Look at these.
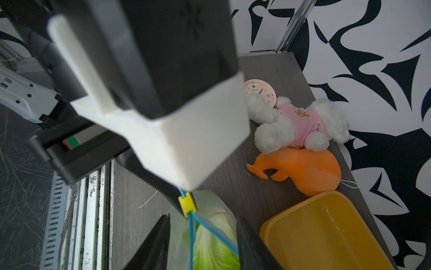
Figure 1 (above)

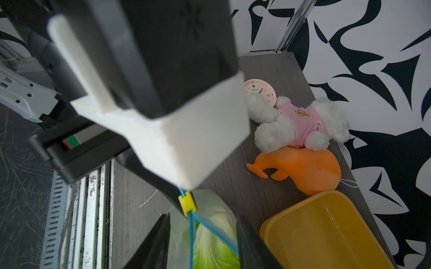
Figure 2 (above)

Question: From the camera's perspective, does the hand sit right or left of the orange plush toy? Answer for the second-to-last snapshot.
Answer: left

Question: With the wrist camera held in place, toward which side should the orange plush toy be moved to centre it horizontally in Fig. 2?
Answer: left

